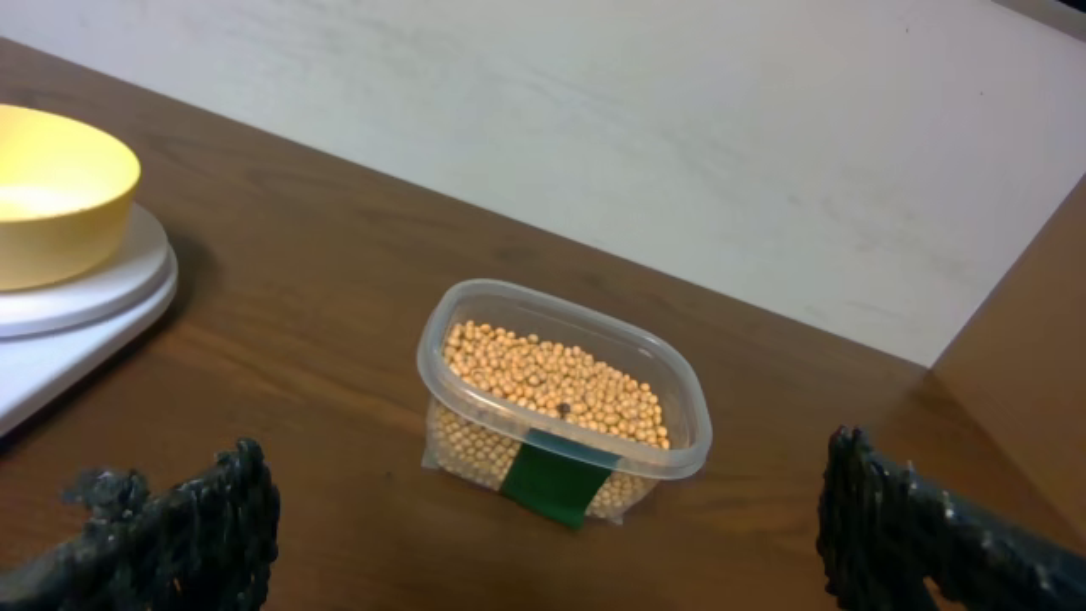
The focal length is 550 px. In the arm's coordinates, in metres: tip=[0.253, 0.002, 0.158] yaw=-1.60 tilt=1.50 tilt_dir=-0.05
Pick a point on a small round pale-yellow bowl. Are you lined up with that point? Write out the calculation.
Small round pale-yellow bowl: at (70, 168)
Spot straight below the gripper: below the image
Offset right in the image ≈ -0.245 m
Offset up in the image ≈ 0.227 m
Image right, in the arm's axes = (cos(yaw), sin(yaw)) = (cos(-1.60), sin(-1.60)) = (-0.029, -1.000)
Image up, in the arm's axes = (-sin(yaw), cos(yaw)) = (1.000, -0.029)
Move = offset right × image right + offset up × image up = -0.245 × (-0.029, -1.000) + 0.227 × (1.000, -0.029) = (0.234, 0.238) m
New position = tip + move = (0.253, 0.002) + (0.234, 0.238) = (0.487, 0.240) m
Distance to move = √(0.234² + 0.238²) = 0.334 m
Lined up (within 0.02 m)? 0.334 ≥ 0.02, so no
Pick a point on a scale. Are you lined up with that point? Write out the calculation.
Scale: at (70, 321)
Spot straight below the gripper: below the image
Offset right in the image ≈ -0.195 m
Offset up in the image ≈ 0.153 m
Image right, in the arm's axes = (cos(yaw), sin(yaw)) = (cos(-1.60), sin(-1.60)) = (-0.029, -1.000)
Image up, in the arm's axes = (-sin(yaw), cos(yaw)) = (1.000, -0.029)
Move = offset right × image right + offset up × image up = -0.195 × (-0.029, -1.000) + 0.153 × (1.000, -0.029) = (0.159, 0.191) m
New position = tip + move = (0.253, 0.002) + (0.159, 0.191) = (0.412, 0.193) m
Distance to move = √(0.159² + 0.191²) = 0.249 m
Lined up (within 0.02 m)? 0.249 ≥ 0.02, so no
